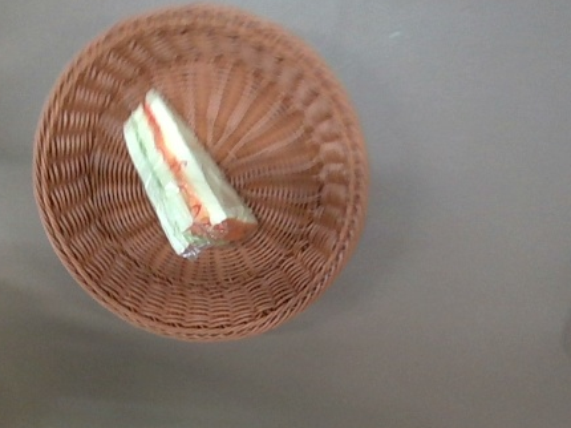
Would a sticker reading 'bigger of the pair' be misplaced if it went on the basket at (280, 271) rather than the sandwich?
no

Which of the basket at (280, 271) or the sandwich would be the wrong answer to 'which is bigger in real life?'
the sandwich

